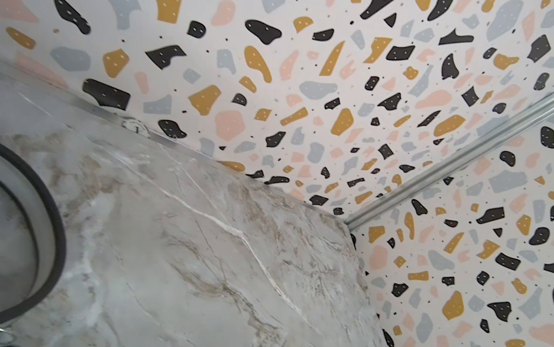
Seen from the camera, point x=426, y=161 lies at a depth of 79.8 cm.
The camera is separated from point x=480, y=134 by 75.8 cm.
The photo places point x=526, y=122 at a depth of 71.9 cm.
